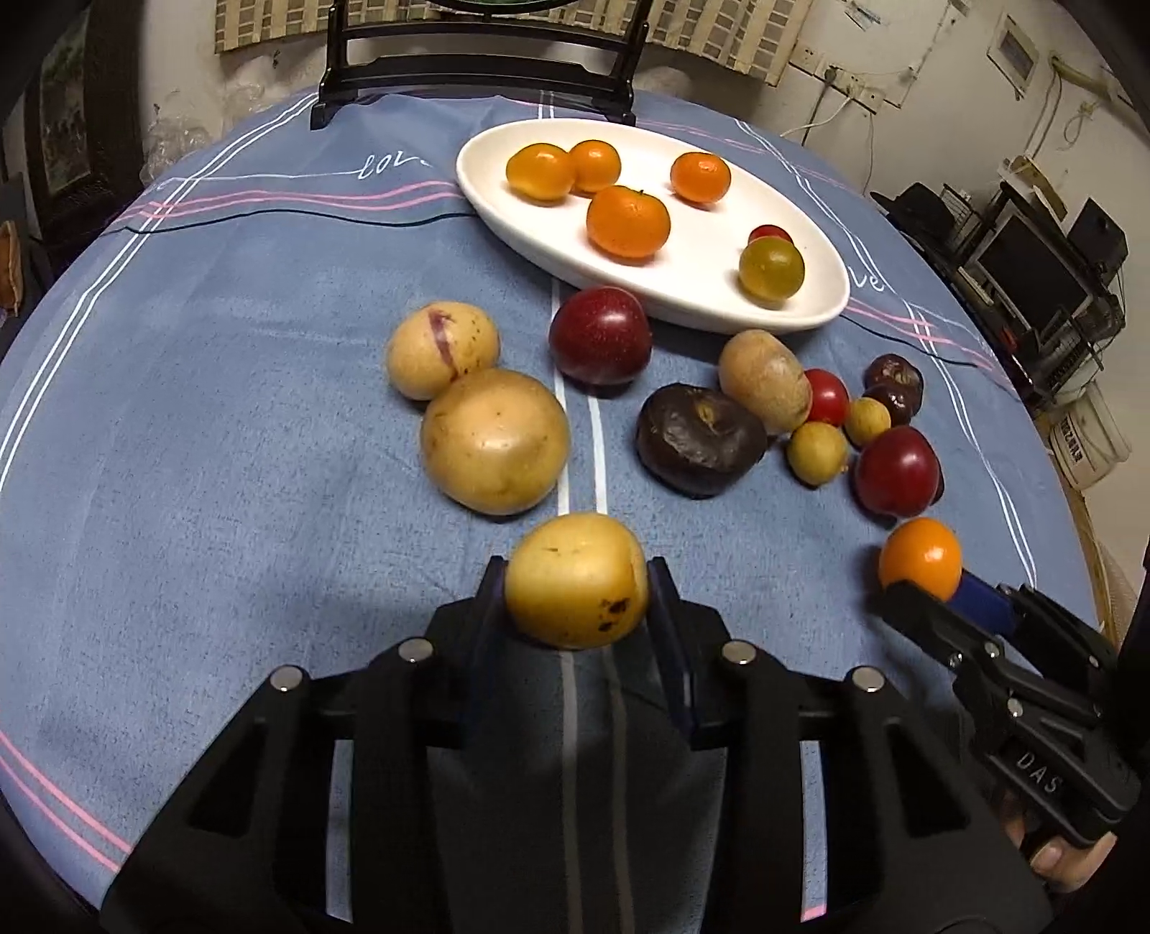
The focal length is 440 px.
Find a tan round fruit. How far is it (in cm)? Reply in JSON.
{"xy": [576, 575], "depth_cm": 9.5}
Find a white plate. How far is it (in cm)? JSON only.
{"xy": [688, 283], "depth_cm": 22.0}
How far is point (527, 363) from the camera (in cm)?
17.2
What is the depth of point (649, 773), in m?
0.10
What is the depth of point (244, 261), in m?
0.17
